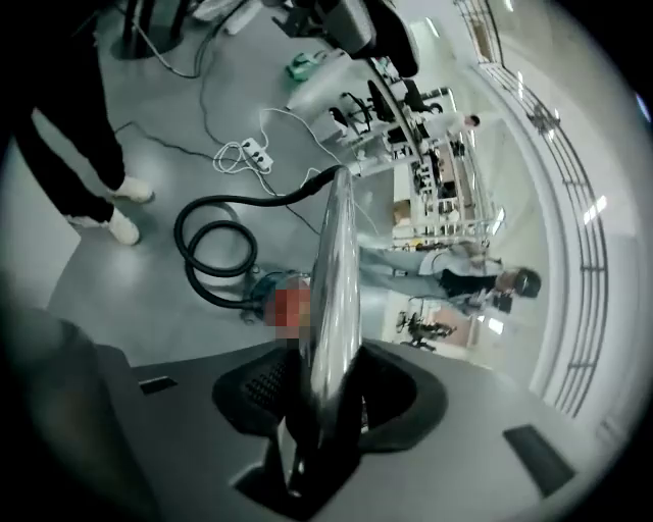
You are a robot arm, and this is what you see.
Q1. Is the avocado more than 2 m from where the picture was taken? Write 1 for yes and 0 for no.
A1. I can't see the avocado here.

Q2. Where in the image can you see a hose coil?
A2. (209, 255)

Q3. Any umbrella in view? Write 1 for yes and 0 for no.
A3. 0

